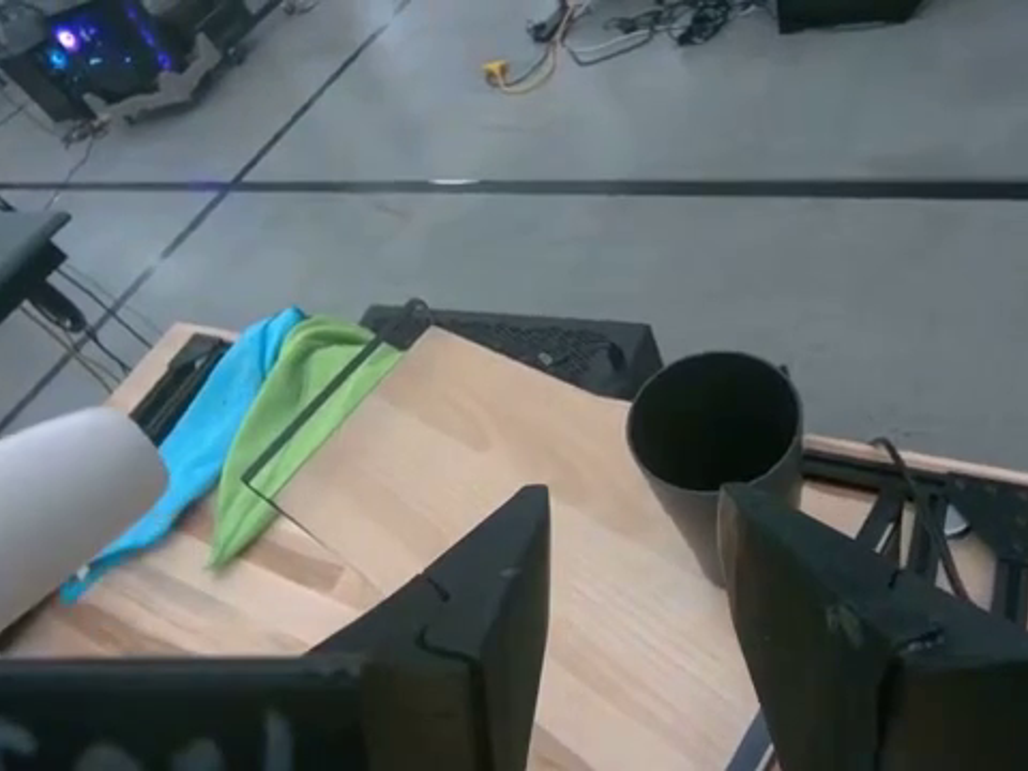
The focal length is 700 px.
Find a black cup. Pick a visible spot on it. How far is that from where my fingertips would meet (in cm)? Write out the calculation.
Where the fingertips would meet: at (635, 509), depth ≈ 10.9 cm
Black cup: at (716, 416), depth ≈ 35.3 cm
Forward = object depth - fingertip depth = 35.3 - 10.9 = 24.4 cm
Right of the fingertips ≈ 6.4 cm
Down from the fingertips ≈ -0.6 cm
Total distance = sqrt(forward^2 + right^2 + down^2) = sqrt(24.4^2 + 6.4^2 + (-0.6)^2) = 25.2 cm
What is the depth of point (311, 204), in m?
3.064
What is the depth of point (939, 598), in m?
0.067
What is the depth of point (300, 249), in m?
2.871
